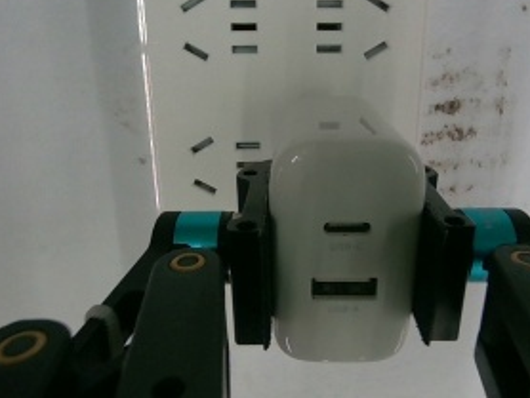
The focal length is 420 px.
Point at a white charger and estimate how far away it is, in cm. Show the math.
Pixel: (344, 261)
Opposite edges: (275, 247), (416, 247)
Size in pixels = 416 - 275 = 141 px
Physical size ≈ 2.9 cm
Distance from the camera = focal length · physical size / size in pixels = 420 · 2.9 / 141 = 8.6 cm
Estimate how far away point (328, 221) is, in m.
0.083
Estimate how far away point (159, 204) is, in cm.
13.5
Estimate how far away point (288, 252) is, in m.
0.085
